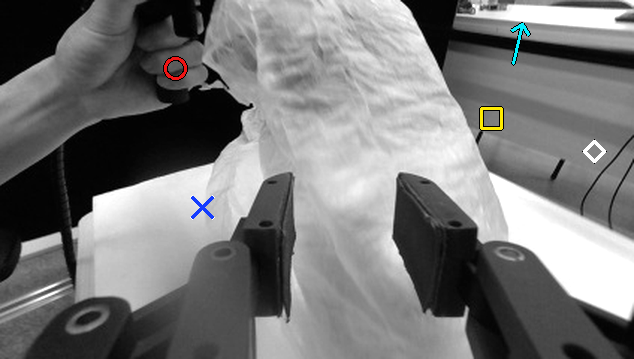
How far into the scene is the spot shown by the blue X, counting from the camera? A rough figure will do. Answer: 46 cm
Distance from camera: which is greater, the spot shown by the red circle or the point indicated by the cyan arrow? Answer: the point indicated by the cyan arrow
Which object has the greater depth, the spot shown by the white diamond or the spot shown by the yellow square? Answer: the spot shown by the yellow square
